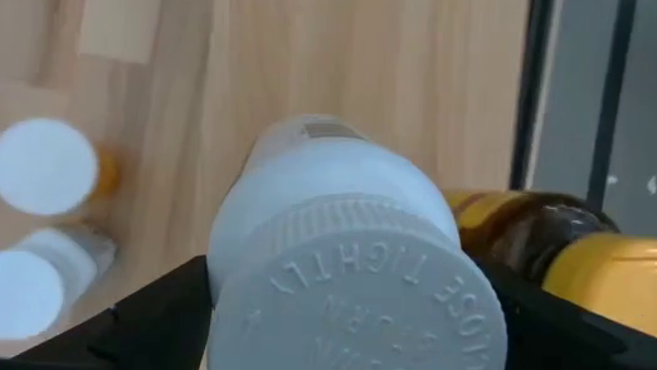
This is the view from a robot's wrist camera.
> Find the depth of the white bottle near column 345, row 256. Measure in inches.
2.4 in.
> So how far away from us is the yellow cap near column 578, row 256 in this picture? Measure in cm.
13.2 cm.
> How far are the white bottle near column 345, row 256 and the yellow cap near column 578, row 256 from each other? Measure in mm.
103 mm.
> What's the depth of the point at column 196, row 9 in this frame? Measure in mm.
260 mm.
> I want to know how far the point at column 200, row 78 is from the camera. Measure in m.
0.262 m.
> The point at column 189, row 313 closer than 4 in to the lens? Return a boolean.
True
